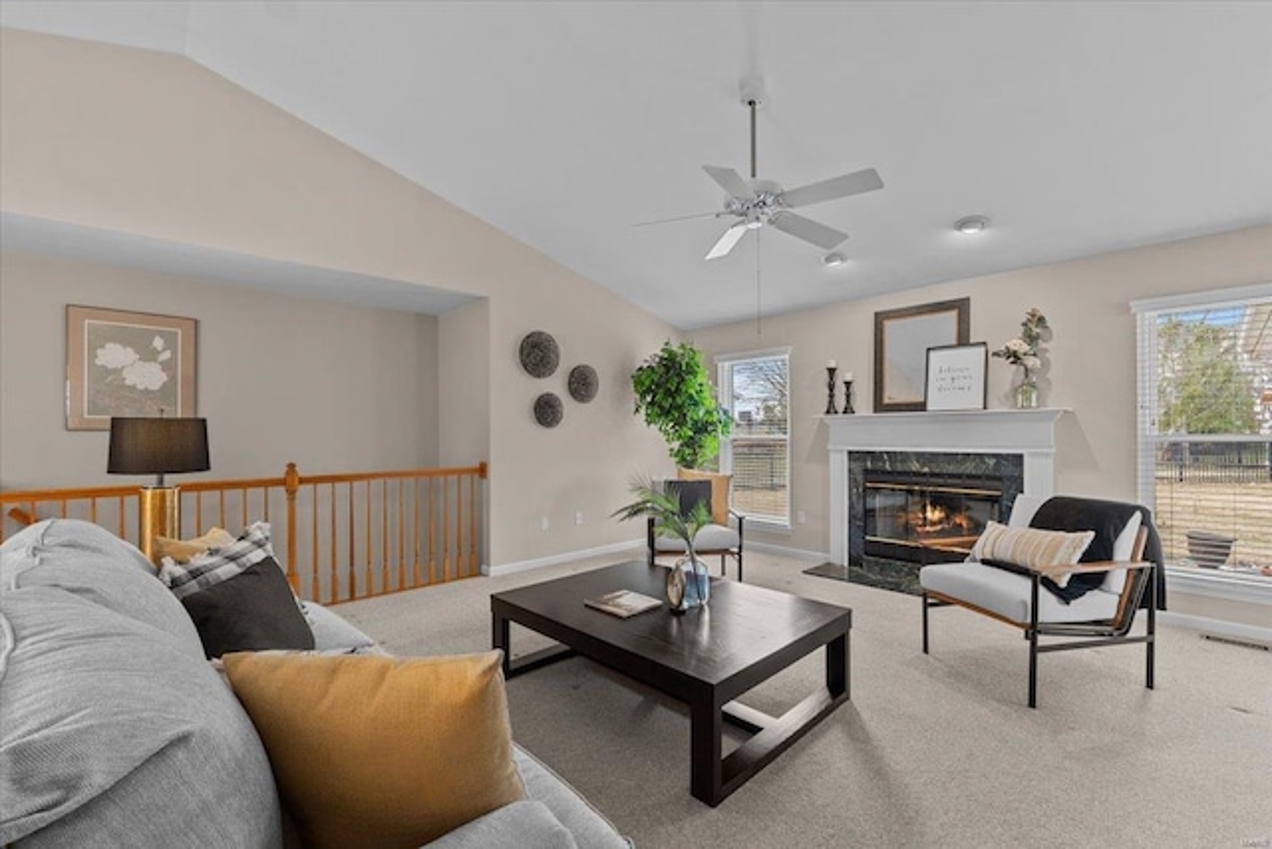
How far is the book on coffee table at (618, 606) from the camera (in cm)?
269.3
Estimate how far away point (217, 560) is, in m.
1.823
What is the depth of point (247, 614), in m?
1.709
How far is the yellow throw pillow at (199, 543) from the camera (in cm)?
197.3
